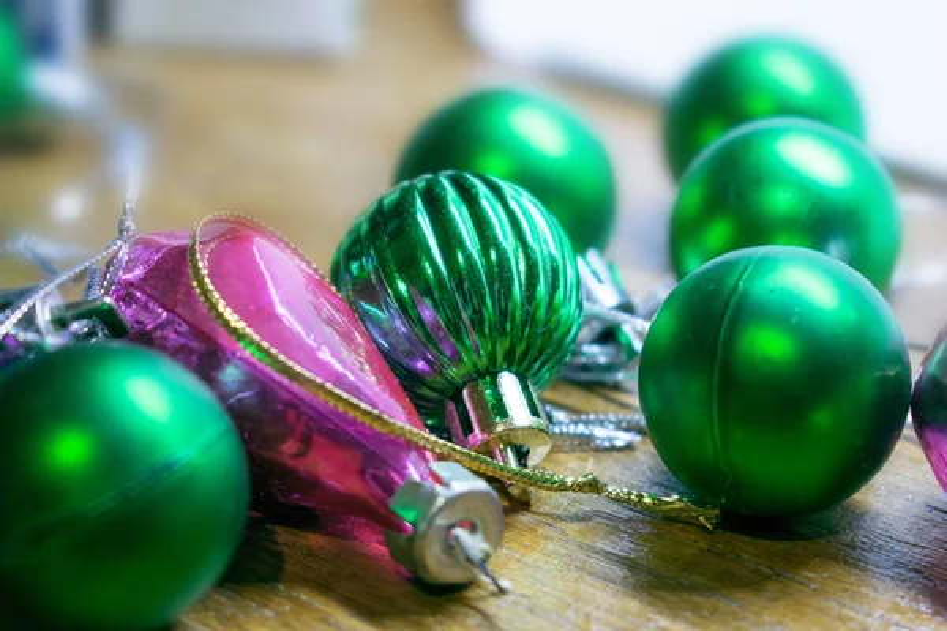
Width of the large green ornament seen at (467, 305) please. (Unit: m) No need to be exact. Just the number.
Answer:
0.03
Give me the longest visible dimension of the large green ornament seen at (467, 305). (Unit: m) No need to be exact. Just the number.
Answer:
0.04
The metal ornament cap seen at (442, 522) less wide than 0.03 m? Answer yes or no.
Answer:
Yes
